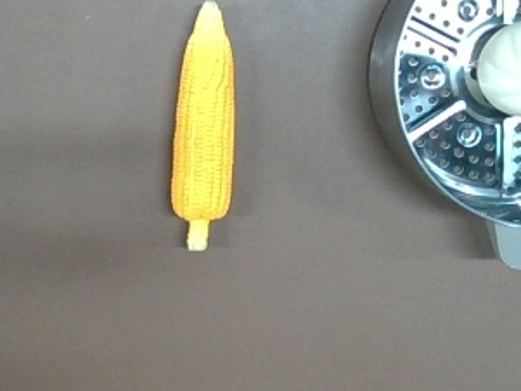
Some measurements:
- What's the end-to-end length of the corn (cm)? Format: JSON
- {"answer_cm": 21.0}
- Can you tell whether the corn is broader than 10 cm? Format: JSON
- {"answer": false}
